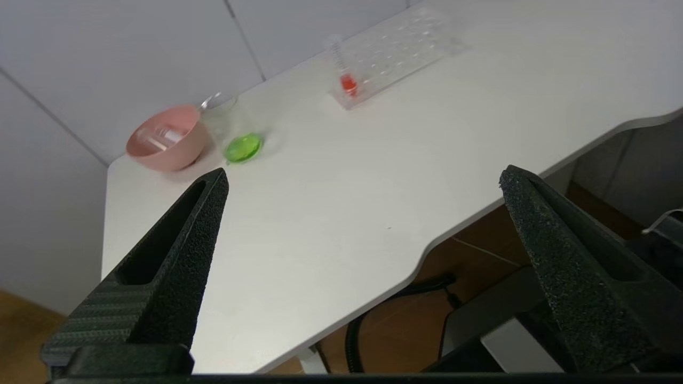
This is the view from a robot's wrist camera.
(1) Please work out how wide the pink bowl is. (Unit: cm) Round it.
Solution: 14 centimetres.
